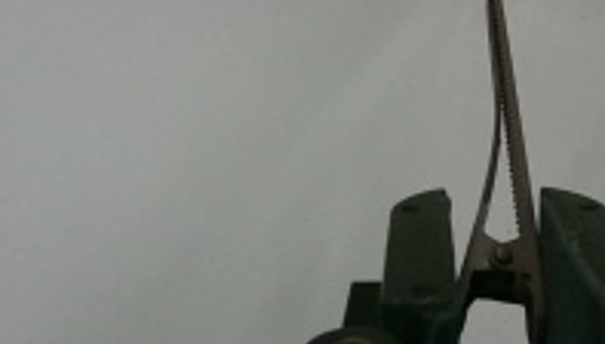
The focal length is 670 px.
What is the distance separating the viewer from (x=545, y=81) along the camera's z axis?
0.224m

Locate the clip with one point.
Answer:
(505,121)

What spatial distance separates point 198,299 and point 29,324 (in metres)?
0.047

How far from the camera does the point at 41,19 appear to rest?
0.286 metres

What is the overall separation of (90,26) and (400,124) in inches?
5.18

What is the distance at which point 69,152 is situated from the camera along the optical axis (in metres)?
0.242

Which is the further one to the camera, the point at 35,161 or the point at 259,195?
the point at 35,161

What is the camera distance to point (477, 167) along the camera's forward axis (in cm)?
20.8

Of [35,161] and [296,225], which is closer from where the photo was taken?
[296,225]

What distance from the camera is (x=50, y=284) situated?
8.34 inches

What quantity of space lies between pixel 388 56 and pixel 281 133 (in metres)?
0.050

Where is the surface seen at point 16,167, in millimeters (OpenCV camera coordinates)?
(-91, -1, 243)

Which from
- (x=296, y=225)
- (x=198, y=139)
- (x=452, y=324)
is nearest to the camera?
(x=452, y=324)

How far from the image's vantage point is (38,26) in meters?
0.285

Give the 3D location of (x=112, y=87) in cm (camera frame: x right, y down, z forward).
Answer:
(-6.6, -3.0, 25.8)

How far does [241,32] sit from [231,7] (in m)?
0.015

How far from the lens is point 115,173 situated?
0.233 meters

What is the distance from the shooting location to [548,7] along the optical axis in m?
0.247
